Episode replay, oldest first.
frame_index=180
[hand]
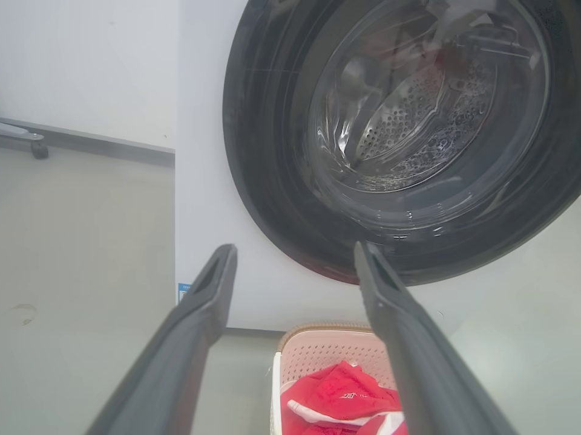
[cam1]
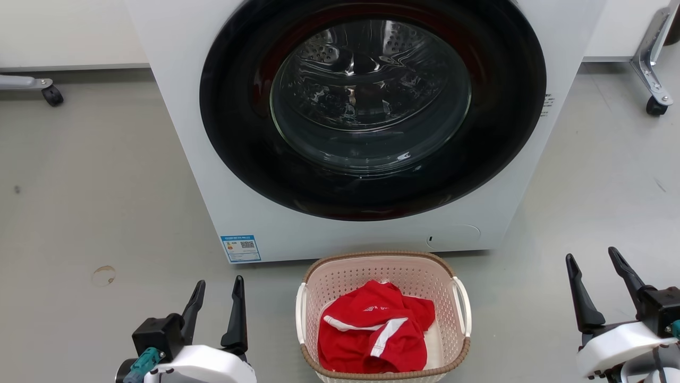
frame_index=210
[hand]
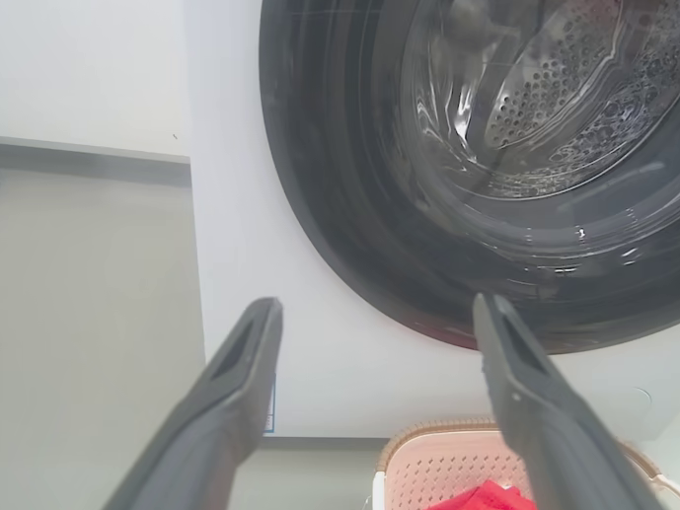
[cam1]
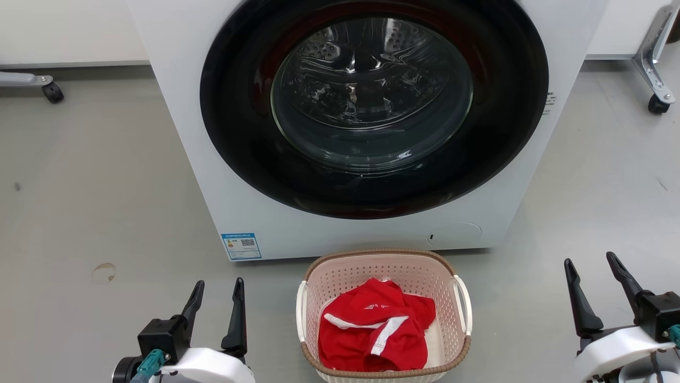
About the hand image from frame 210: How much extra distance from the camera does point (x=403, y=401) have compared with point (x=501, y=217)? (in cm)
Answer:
Point (x=403, y=401) sits deeper in the scene than point (x=501, y=217), by 13 cm.
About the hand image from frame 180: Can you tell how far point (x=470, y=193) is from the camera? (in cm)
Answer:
Point (x=470, y=193) lies at roughly 39 cm from the camera.
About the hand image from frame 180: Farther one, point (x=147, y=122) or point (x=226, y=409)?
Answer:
Between point (x=147, y=122) and point (x=226, y=409), the one lying at greater depth is point (x=147, y=122).
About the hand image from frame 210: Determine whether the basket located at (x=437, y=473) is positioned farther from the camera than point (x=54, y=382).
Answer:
no
